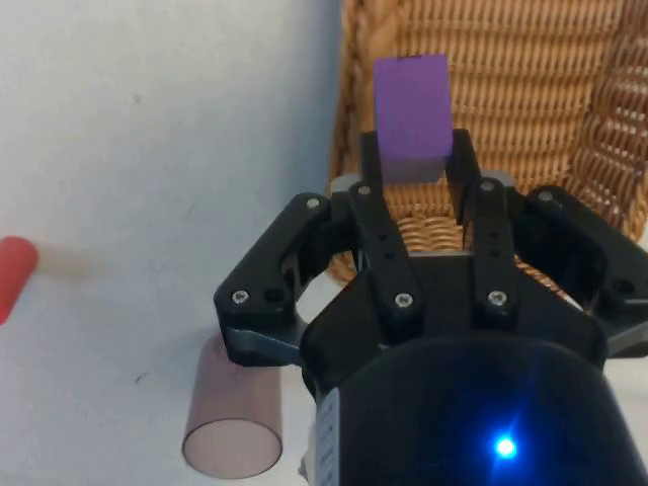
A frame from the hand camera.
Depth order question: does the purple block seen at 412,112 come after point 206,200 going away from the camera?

nope

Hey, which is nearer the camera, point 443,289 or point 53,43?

point 443,289

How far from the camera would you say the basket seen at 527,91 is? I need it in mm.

378mm

